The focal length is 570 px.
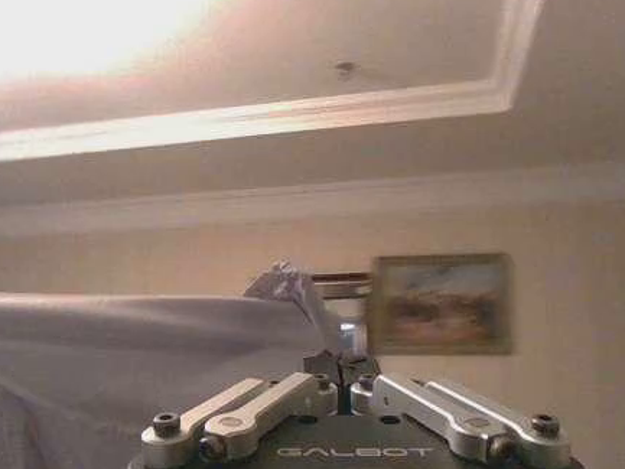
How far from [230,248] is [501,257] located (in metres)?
1.455

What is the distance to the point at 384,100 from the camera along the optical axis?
2338mm

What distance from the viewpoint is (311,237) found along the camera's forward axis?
10.211ft

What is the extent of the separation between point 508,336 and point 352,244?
91.7cm

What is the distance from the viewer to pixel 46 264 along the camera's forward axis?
10.903ft

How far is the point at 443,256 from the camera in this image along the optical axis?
2.922m

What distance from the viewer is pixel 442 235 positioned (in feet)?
9.732

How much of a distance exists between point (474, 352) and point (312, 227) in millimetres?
1069

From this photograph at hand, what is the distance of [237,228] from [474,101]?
149.4cm

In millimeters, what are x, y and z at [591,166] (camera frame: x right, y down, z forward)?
(1398, -341, 2833)

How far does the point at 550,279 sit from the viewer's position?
9.166 ft

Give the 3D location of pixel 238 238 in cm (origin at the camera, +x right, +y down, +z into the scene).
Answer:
(-41.5, 2.4, 318.6)

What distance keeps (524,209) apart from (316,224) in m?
1.091

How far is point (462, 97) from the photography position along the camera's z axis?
2.297m

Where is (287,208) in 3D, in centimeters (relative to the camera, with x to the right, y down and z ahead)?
(-13.7, -14.5, 316.4)

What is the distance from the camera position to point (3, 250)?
11.169 feet

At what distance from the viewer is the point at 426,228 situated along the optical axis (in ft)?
9.832
